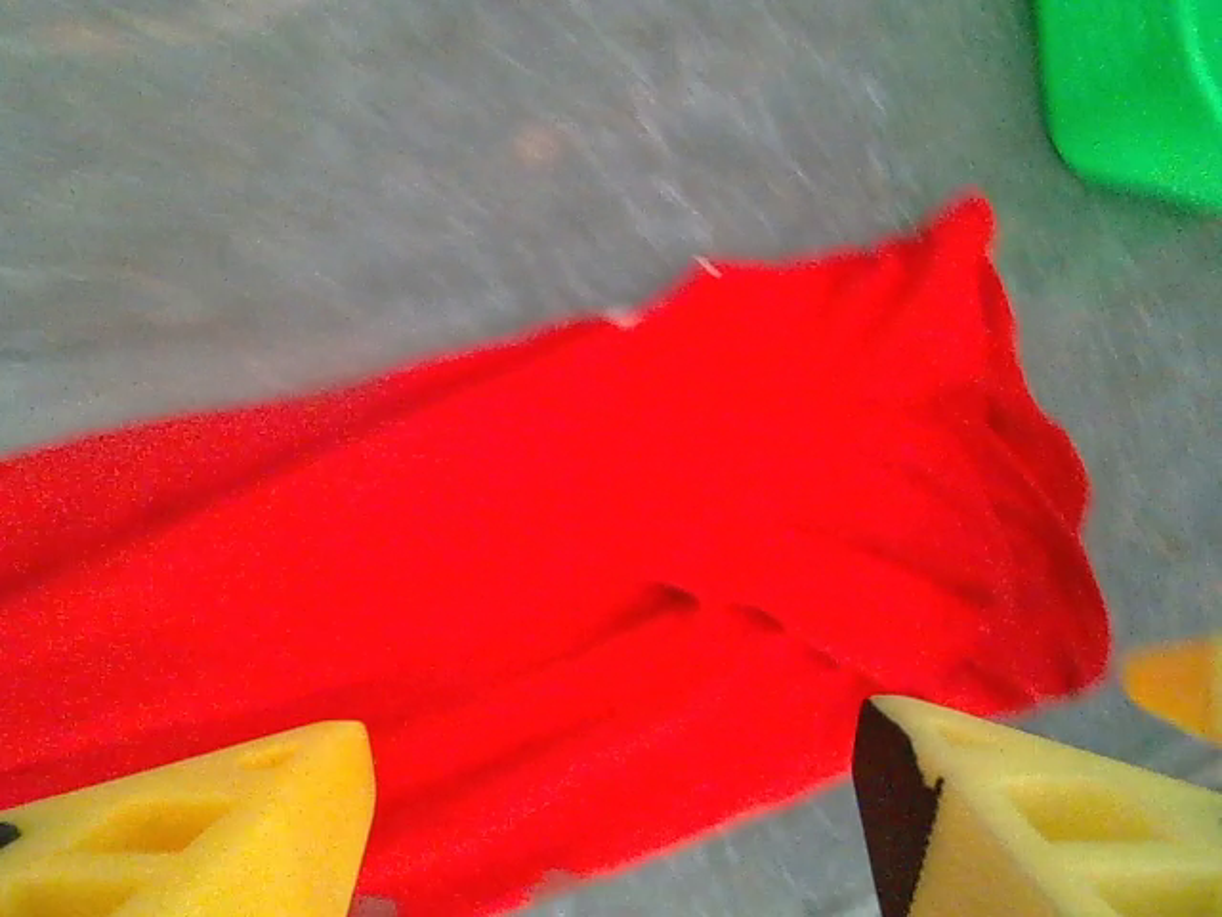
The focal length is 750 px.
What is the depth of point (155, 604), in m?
0.227
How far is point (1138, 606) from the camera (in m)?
0.448
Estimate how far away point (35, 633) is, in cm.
21.5
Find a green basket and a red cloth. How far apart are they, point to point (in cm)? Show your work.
Green basket: pixel (1131, 65), depth ≈ 40.0 cm
Red cloth: pixel (604, 568), depth ≈ 29.1 cm
Gap across the image ≈ 38.0 cm
Depth gap = 40.0 − 29.1 = 10.9 cm
Straight-line distance = √(gap across the image² + depth gap²) = √(38.0² + 10.9²) = 39.5 cm
